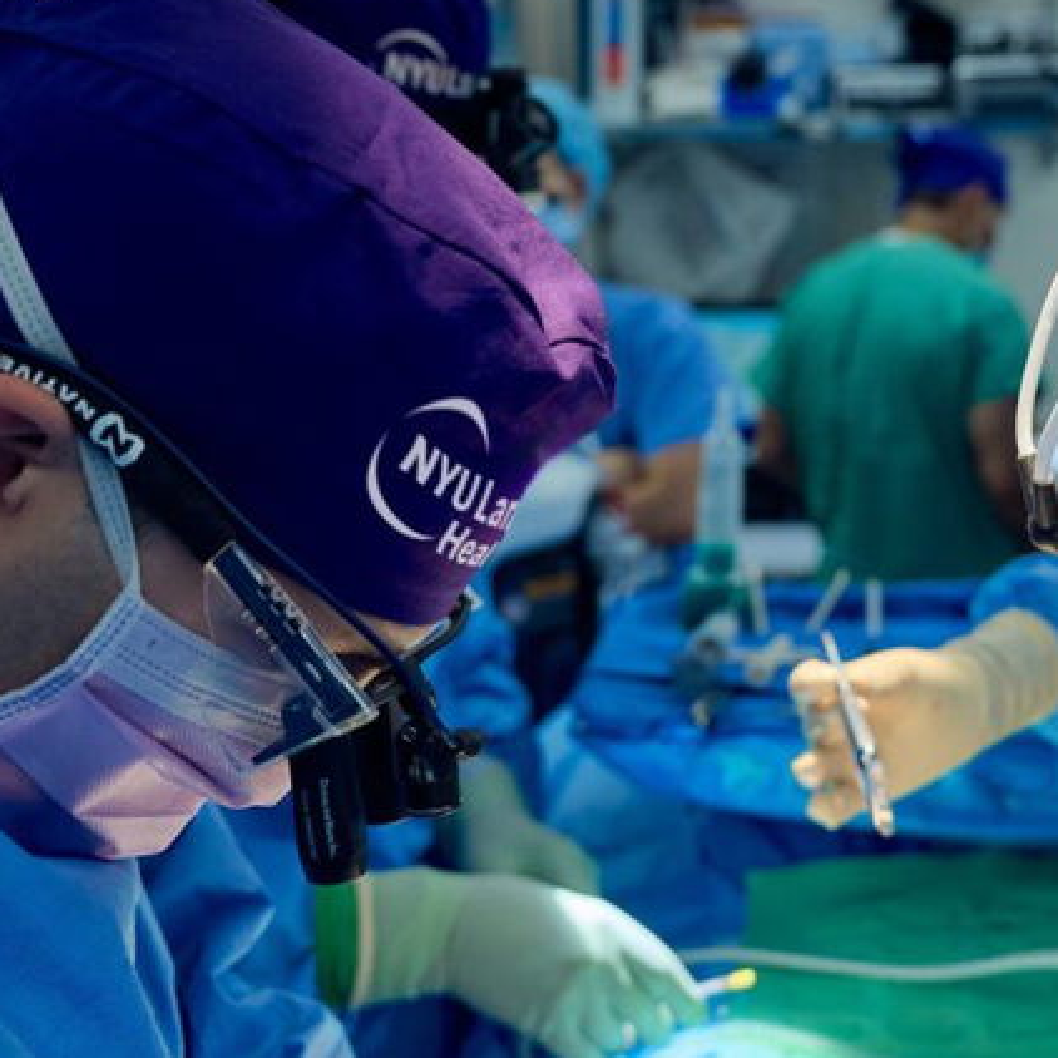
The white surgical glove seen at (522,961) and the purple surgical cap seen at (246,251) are 54.9 centimeters apart.
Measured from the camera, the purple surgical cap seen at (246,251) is 73.0 centimeters away.
